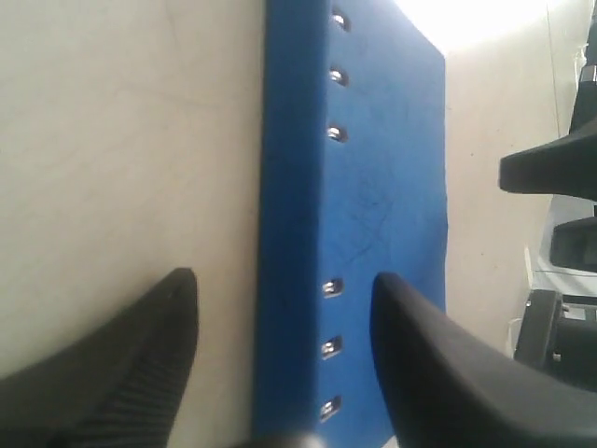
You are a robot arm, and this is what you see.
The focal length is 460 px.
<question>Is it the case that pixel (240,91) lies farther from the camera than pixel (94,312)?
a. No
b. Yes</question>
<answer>b</answer>
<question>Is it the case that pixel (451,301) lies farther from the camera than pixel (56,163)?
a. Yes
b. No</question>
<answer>a</answer>
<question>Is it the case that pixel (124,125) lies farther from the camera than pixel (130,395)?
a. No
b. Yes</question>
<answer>b</answer>
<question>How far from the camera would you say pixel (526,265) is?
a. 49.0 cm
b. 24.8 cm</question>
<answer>a</answer>
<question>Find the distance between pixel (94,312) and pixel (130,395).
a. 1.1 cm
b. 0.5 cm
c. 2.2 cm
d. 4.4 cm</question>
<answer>d</answer>
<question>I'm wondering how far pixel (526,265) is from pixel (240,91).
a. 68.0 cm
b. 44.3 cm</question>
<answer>b</answer>
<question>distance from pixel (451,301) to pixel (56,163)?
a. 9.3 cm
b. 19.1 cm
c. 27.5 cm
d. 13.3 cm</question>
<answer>c</answer>
